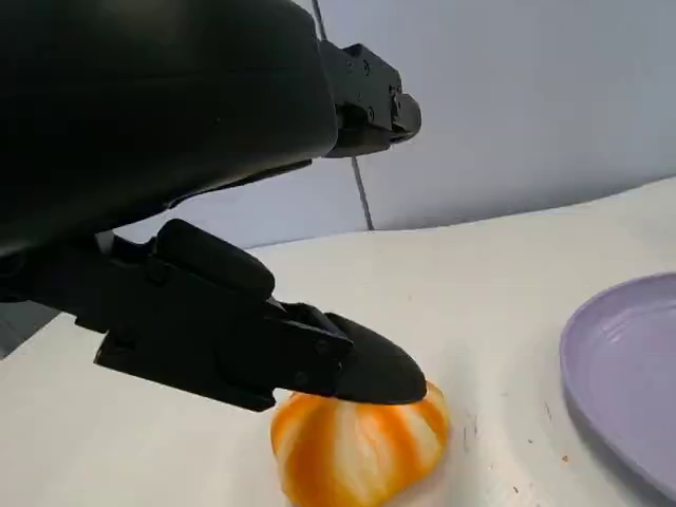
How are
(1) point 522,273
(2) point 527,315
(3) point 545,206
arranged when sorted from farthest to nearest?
1. (3) point 545,206
2. (1) point 522,273
3. (2) point 527,315

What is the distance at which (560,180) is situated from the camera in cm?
49.5

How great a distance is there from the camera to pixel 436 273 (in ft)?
1.443

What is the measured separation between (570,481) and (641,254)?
0.839ft

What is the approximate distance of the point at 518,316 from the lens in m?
0.345

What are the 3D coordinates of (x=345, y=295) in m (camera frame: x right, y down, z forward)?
(0.002, 0.043, 0.446)

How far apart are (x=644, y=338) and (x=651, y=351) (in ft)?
0.037

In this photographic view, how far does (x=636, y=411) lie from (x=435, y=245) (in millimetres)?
286

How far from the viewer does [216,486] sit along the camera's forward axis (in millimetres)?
266

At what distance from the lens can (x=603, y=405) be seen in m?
0.245

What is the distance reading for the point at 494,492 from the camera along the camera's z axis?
21.9 cm

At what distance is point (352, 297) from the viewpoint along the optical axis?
1.445ft

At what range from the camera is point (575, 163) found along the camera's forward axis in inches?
18.98

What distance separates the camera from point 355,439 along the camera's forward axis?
0.223m

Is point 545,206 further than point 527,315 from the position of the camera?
Yes

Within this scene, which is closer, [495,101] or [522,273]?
[522,273]

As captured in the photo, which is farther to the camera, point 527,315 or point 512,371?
point 527,315

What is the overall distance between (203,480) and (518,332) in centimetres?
25.3

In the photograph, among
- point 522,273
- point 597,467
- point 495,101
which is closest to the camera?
point 597,467

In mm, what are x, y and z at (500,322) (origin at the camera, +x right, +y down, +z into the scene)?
(129, 56, 343)

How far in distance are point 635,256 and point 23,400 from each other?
60.9cm

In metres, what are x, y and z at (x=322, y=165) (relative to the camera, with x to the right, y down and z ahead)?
(-0.027, -0.117, 0.541)

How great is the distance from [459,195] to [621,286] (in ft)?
0.820
